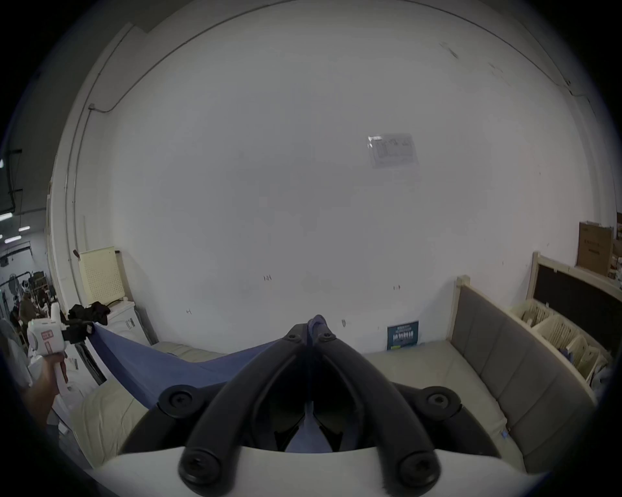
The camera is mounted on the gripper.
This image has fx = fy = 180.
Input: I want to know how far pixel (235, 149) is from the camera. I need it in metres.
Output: The depth is 0.791 m.
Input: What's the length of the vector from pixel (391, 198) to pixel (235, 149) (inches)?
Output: The distance is about 31.2 in.
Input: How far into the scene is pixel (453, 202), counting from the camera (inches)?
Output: 28.0 in or so.
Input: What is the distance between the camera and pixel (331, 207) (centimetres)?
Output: Around 78.8 cm.
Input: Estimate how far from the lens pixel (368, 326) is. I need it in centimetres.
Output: Close to 85.1 cm.
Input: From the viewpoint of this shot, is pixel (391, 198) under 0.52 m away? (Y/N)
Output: N
